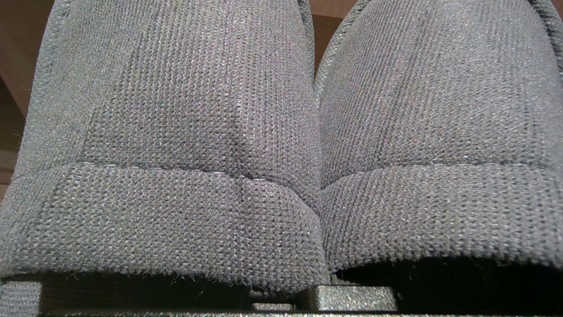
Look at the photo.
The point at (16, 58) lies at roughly 63cm from the camera.
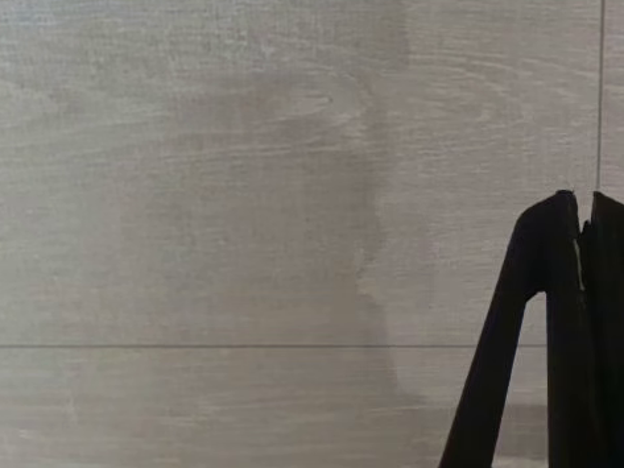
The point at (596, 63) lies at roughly 40cm from the camera.
